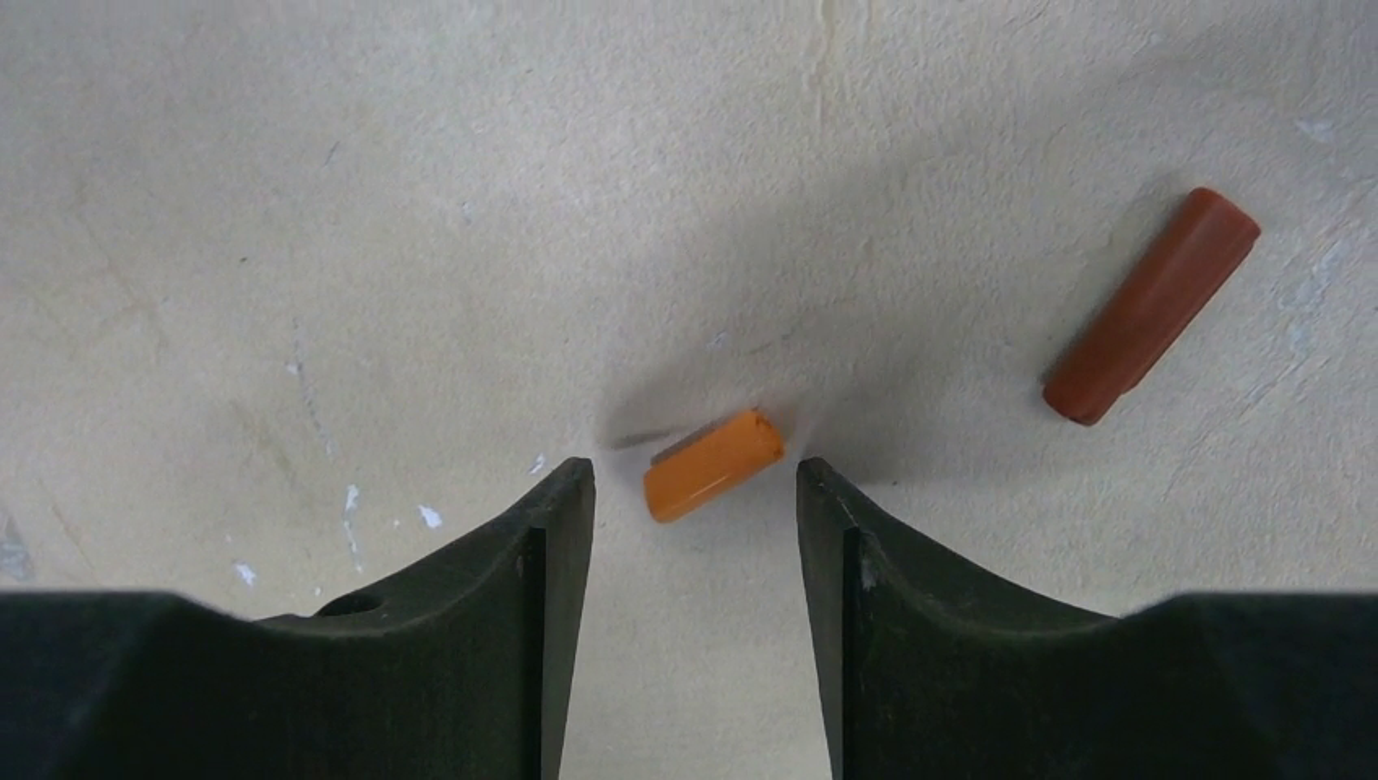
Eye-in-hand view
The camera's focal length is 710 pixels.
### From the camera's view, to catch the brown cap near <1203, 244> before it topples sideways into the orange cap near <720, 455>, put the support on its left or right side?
left

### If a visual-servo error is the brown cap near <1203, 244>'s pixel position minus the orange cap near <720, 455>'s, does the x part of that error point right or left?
right

